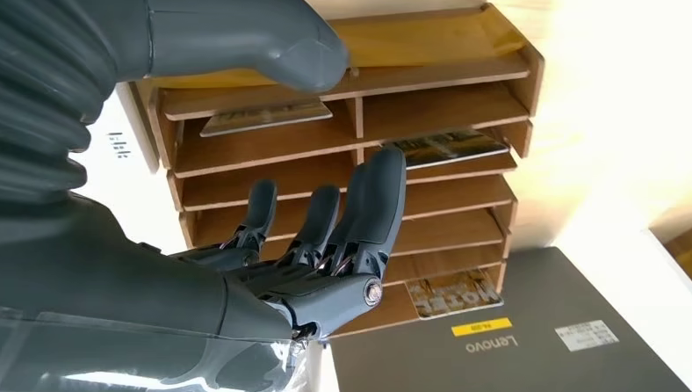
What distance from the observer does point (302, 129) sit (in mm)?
207

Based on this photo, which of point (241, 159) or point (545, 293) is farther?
point (545, 293)

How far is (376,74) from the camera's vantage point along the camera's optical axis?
19.6cm

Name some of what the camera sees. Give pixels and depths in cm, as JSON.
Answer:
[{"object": "organiser", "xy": [518, 70], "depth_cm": 20.1}]

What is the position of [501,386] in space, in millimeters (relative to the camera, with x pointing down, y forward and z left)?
(193, 379, -158)

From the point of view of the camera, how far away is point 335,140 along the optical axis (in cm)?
20.2

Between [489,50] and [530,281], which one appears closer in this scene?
[489,50]

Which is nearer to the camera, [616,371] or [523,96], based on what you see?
[523,96]

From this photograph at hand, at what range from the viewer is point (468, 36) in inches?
8.68

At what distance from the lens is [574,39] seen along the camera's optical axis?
0.286 metres

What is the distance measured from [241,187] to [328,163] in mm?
52

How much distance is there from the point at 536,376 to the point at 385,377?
15.5 cm

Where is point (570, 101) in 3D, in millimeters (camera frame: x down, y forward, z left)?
(-84, 335, -200)

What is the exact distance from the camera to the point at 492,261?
0.851 feet

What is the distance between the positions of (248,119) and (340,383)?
0.316 metres

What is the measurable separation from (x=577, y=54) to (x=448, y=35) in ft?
0.481

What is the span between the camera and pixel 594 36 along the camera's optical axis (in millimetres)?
287

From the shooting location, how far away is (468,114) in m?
0.215
